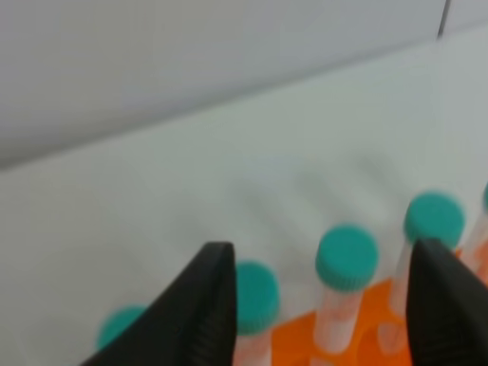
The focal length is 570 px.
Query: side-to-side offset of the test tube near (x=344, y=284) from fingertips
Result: 0.009 m to the right
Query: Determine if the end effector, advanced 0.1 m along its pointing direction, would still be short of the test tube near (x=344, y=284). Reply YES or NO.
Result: NO
